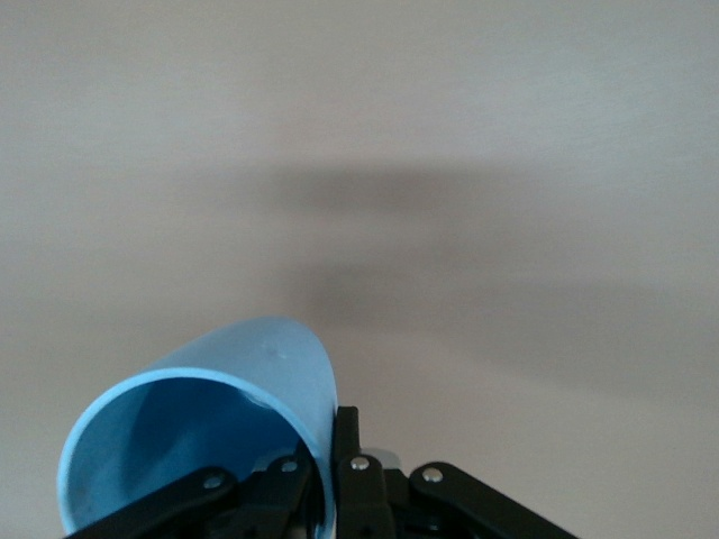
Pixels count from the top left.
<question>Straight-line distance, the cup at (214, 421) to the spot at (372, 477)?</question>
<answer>Approx. 106 mm</answer>
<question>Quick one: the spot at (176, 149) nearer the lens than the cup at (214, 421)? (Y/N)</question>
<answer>N</answer>
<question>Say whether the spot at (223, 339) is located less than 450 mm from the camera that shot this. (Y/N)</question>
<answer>Y</answer>
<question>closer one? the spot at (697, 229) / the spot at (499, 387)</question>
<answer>The spot at (697, 229)</answer>
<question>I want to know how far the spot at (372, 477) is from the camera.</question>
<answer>Approx. 111 mm</answer>
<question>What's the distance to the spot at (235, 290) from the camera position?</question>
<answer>Approx. 357 mm</answer>
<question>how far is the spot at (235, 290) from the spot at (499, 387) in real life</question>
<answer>Approx. 220 mm</answer>
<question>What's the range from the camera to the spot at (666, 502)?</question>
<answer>Approx. 304 mm</answer>
